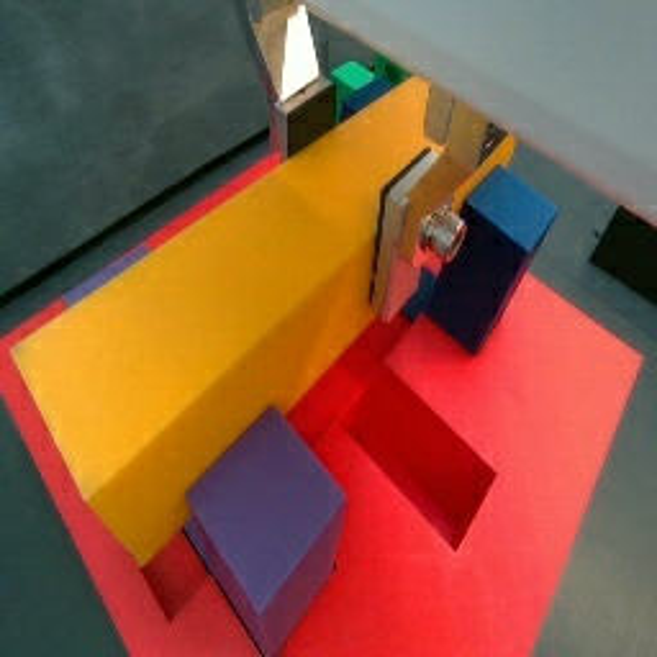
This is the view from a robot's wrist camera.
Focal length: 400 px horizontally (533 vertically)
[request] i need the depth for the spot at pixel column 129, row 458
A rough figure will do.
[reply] 79 millimetres.
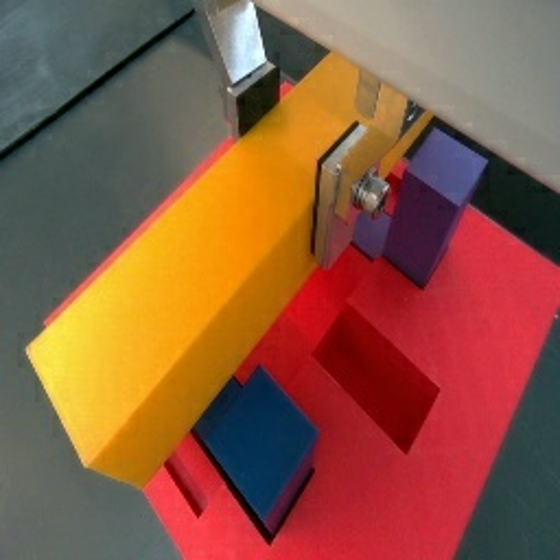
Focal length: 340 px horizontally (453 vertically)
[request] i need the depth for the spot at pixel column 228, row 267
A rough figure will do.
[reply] 108 millimetres.
